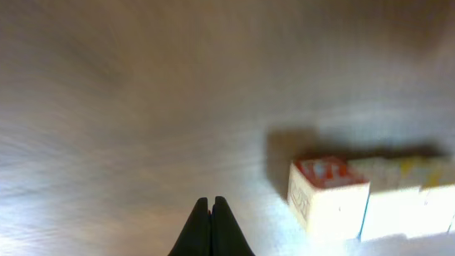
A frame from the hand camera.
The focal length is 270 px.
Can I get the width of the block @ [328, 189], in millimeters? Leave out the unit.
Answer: 41
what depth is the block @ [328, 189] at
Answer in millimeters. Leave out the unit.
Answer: 131
